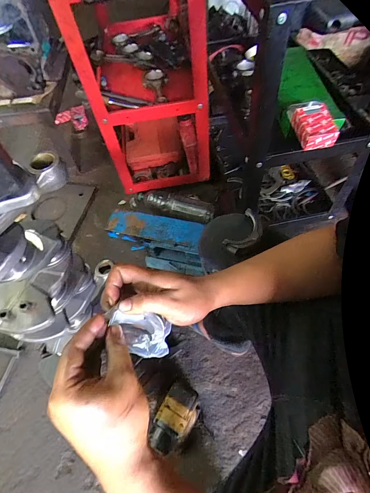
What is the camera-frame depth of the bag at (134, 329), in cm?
31.3
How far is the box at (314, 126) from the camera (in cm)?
73.1
